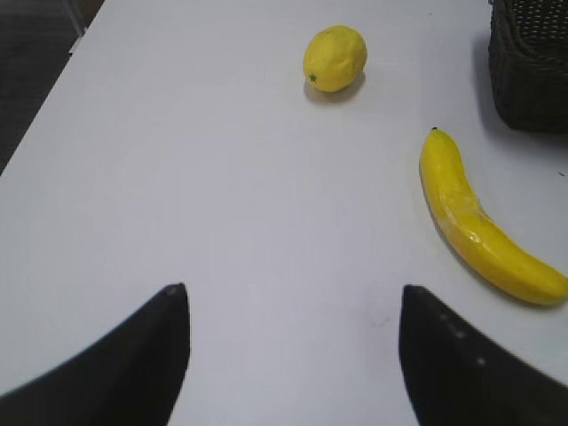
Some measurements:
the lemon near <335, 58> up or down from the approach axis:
up
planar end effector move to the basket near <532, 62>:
right: 21.9 centimetres, up: 5.0 centimetres
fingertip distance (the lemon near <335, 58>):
37.7 centimetres
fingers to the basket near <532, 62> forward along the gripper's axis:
31.7 centimetres
